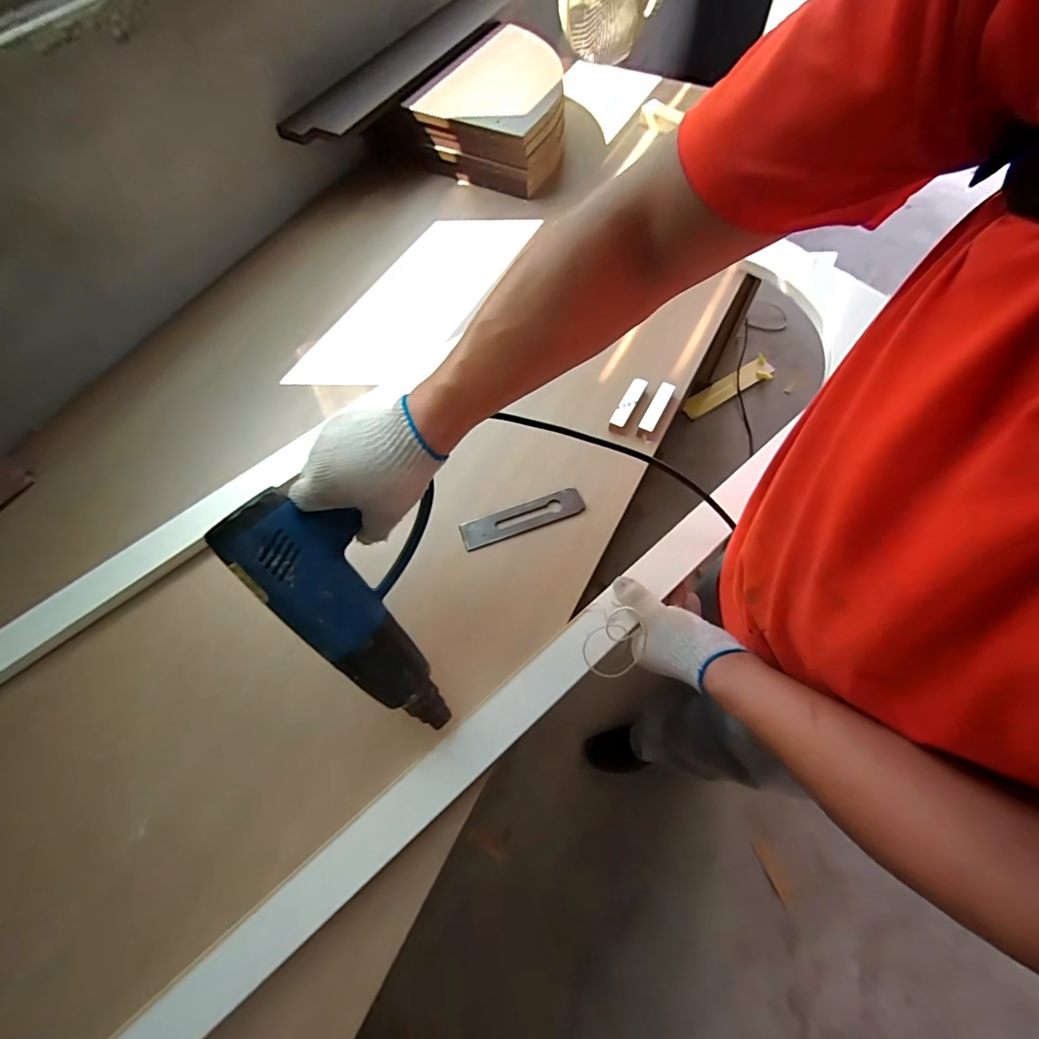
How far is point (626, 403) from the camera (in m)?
0.67
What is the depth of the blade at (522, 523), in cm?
61.3
